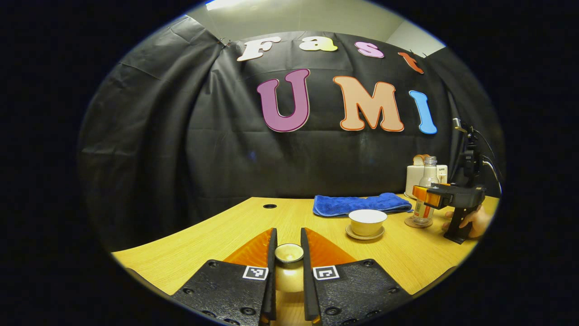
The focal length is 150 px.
From the camera's viewpoint, the closer of the wooden table at <217, 235> and the folded blue towel at <359, 203> is the wooden table.
From the camera's viewpoint, the closer of the open teacup at <367, 221> and the cream teacup lid at <289, 271> is the cream teacup lid.
From the camera's viewpoint, the closer of the point at <286, 76> and the point at <239, 97> is the point at <286, 76>.
From the camera's viewpoint, the closer of the point at <344, 134> and the point at <367, 207> is the point at <367, 207>.
Along the camera's viewing axis, the point at <360, 159> is 57.7 centimeters out.
Measured in 3D, the distance from the open teacup at <367, 221> to the cream teacup lid at <289, 271> is 22.3 centimeters.
